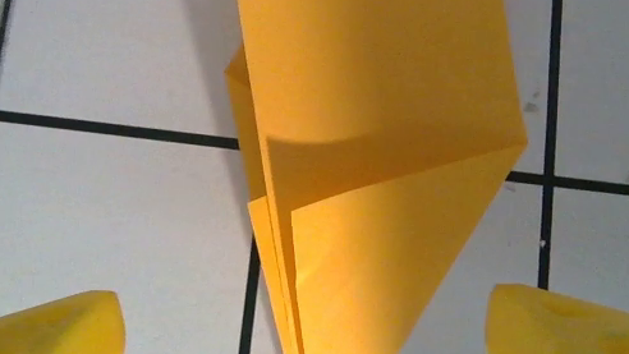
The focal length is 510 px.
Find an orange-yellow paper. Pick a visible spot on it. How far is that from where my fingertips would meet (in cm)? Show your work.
Where the fingertips would meet: pixel (302, 315), depth: about 9.3 cm
Orange-yellow paper: pixel (375, 101), depth: about 16.2 cm
Forward = object depth - fingertip depth = 16.2 - 9.3 = 6.9 cm
Right of the fingertips: about 2.5 cm
Down from the fingertips: about -4.3 cm
Straight-line distance = sqrt(forward^2 + right^2 + down^2) = sqrt(6.9^2 + 2.5^2 + (-4.3)^2) = 8.5 cm
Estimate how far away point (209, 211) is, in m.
0.17
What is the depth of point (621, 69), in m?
0.18
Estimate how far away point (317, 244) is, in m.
0.15
